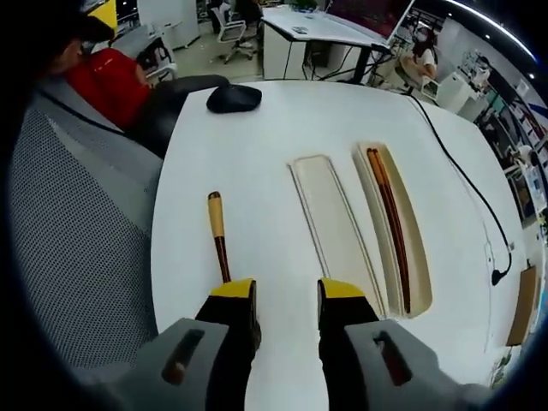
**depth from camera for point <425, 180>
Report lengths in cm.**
23.6 cm.

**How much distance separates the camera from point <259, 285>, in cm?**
16.5 cm.

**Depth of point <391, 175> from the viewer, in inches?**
8.4 in.

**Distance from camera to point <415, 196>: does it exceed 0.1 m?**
Yes.

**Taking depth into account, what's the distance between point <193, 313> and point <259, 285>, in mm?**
81 mm.

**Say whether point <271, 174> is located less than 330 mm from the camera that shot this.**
Yes.

